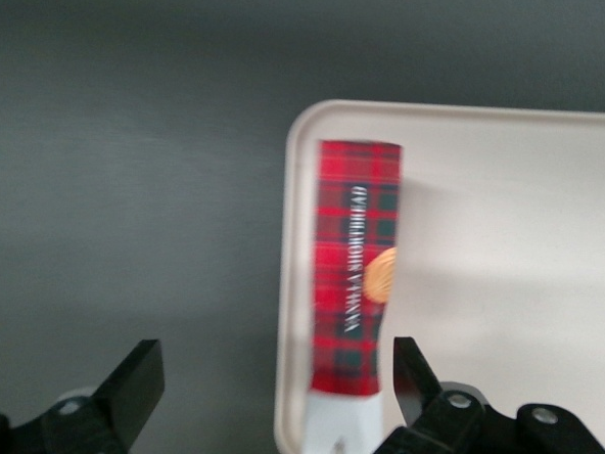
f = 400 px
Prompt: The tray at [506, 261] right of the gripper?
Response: yes

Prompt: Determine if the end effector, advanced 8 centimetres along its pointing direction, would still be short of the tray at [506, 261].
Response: yes

